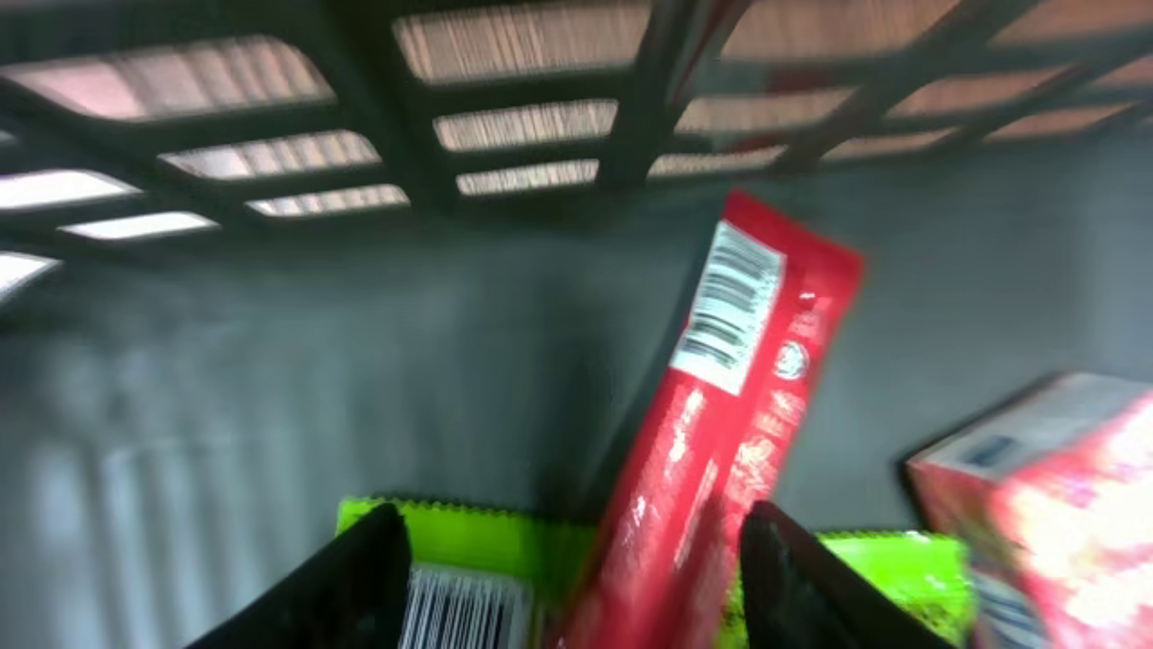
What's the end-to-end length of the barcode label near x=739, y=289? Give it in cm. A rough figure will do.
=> Approx. 3 cm.
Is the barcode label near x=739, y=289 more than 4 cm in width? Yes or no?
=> No.
